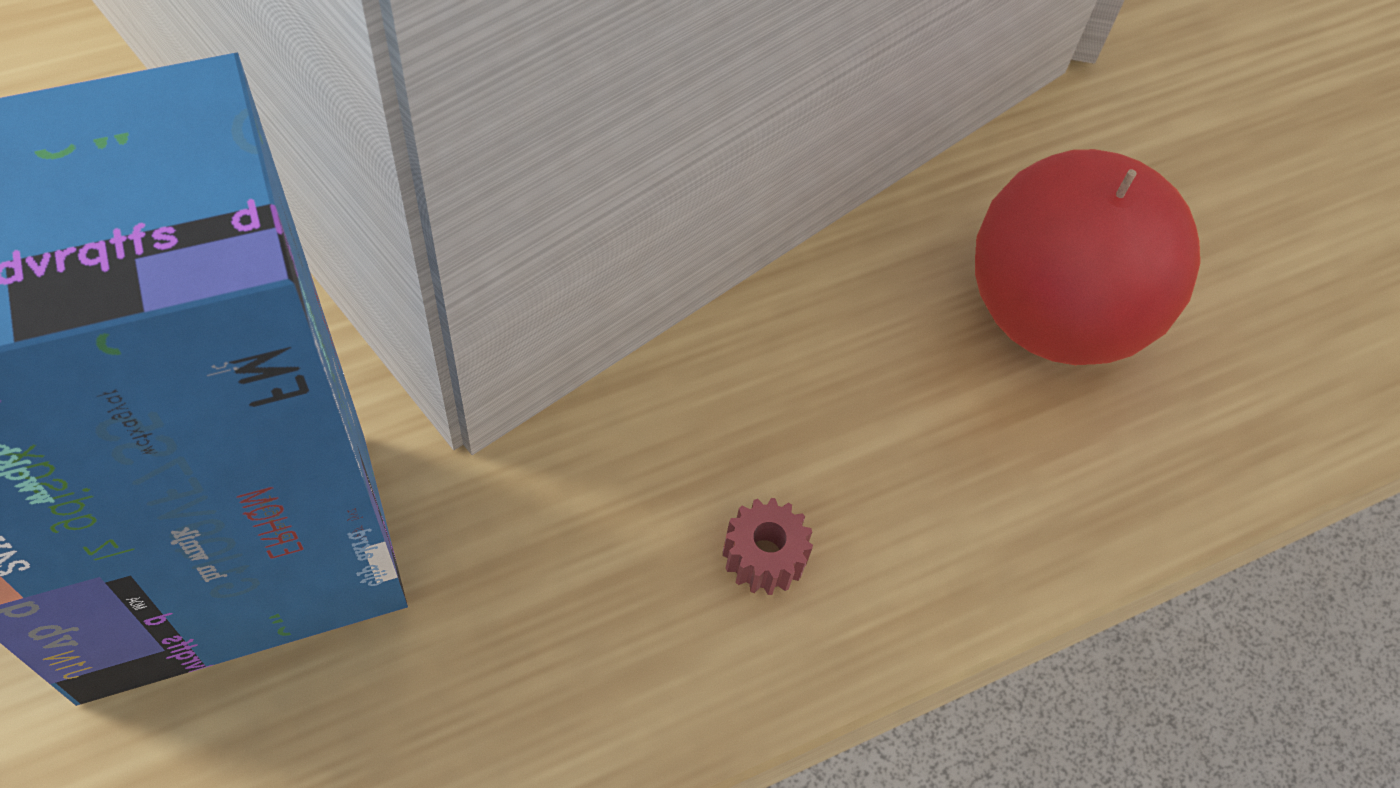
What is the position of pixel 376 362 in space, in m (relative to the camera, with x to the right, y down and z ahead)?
(-0.104, -0.010, 0.409)

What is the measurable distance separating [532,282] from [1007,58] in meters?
0.20

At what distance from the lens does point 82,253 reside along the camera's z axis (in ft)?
0.74

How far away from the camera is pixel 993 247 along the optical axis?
0.40m

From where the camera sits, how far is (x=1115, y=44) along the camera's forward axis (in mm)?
505

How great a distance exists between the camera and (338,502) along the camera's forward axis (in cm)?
30.1

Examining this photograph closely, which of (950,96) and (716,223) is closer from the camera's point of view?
(716,223)

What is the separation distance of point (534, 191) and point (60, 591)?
14.3 centimetres

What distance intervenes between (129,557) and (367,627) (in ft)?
0.29

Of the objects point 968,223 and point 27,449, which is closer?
point 27,449

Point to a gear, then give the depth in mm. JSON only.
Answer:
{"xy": [774, 531], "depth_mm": 380}

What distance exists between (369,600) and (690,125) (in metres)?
0.16

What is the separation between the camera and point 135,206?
23.3 cm

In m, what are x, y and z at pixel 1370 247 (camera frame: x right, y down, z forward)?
(0.243, -0.053, 0.462)

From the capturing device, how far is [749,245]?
16.45 inches

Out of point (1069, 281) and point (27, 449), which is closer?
point (27, 449)

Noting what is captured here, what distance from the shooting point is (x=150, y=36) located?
424 mm

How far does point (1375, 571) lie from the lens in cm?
113.2
